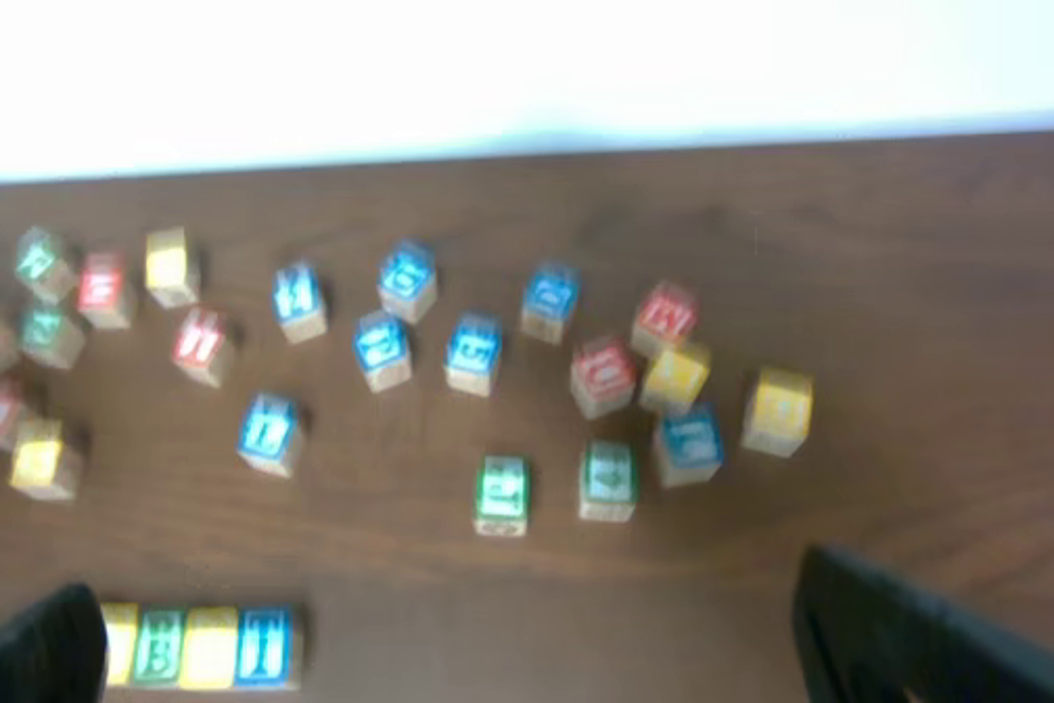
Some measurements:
For a person facing the camera, which one is on their left, the yellow-faced cube at (678, 369) or the plain yellow block at (214, 620)? -> the yellow-faced cube
Would a hand coming straight in from the right edge of the frame pass the yellow-faced cube at (678, 369)'s horizontal position before reaching the plain yellow block at (214, 620)'s? -> yes
